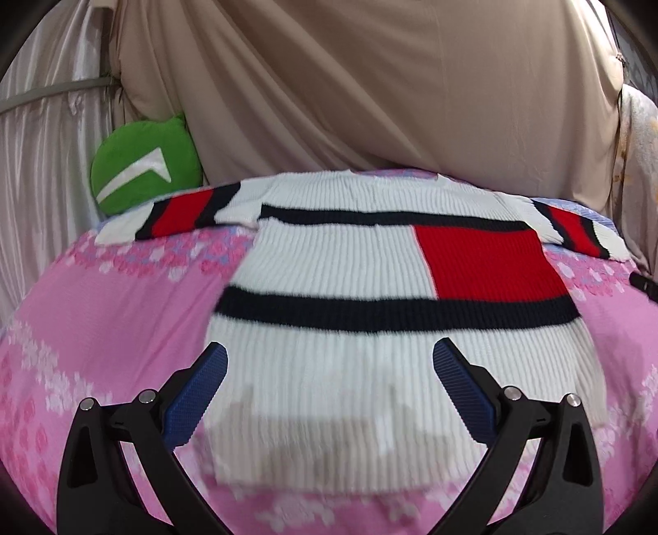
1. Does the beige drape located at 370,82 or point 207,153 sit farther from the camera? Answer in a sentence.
Point 207,153 sits farther back.
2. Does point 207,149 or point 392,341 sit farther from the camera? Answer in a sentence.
Point 207,149 sits farther back.
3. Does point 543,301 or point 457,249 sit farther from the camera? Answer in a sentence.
Point 457,249 sits farther back.
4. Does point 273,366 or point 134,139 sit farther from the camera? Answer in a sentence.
Point 134,139 sits farther back.
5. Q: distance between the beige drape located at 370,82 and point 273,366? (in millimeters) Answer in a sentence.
My estimate is 481 mm.
